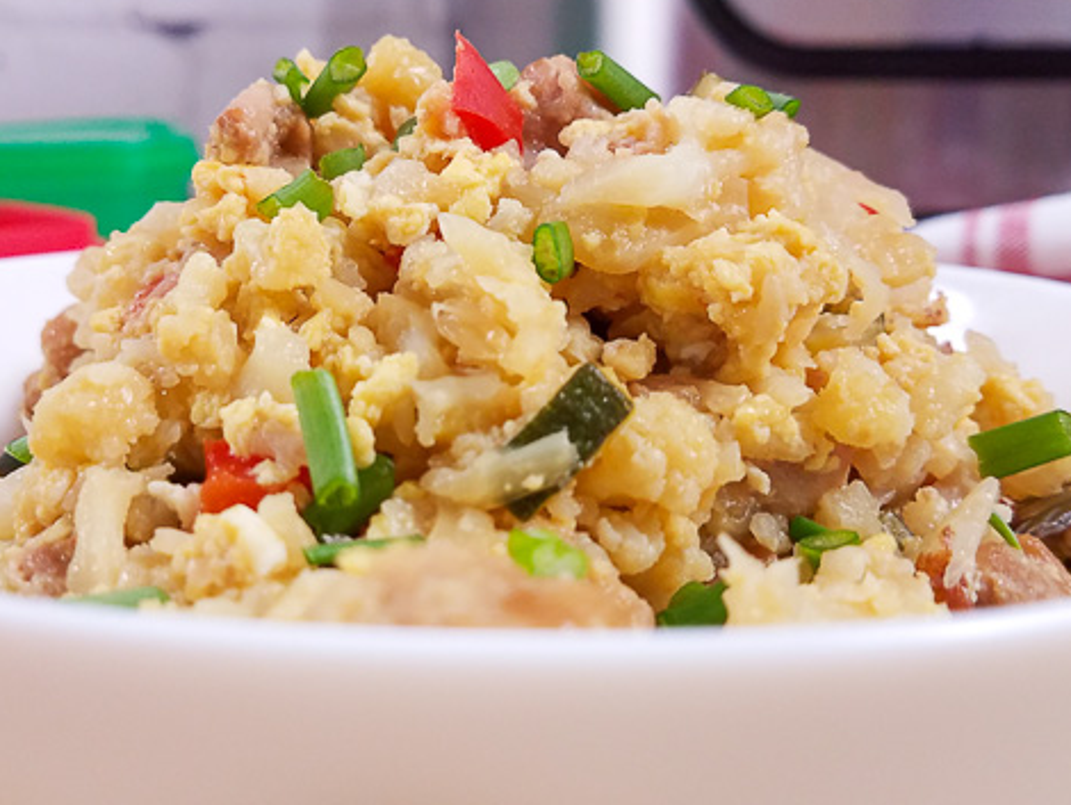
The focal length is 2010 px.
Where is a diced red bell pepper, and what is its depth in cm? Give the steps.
Pixel: (484, 101)
Edges: (456, 35), (520, 149)
Span in pixels = sqrt((520 - 456)**2 + (149 - 35)**2) = 131 px
Physical span ~ 1.6 cm
Depth = focal length * physical span / span in pixels = 2010 * 1.6 / 131 = 24.5 cm
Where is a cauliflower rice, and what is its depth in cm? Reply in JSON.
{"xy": [470, 356], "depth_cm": 21.9}
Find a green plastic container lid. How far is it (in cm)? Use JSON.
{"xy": [30, 167], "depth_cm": 47.8}
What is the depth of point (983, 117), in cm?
43.9
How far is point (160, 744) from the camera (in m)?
0.168
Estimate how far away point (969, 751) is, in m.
0.171
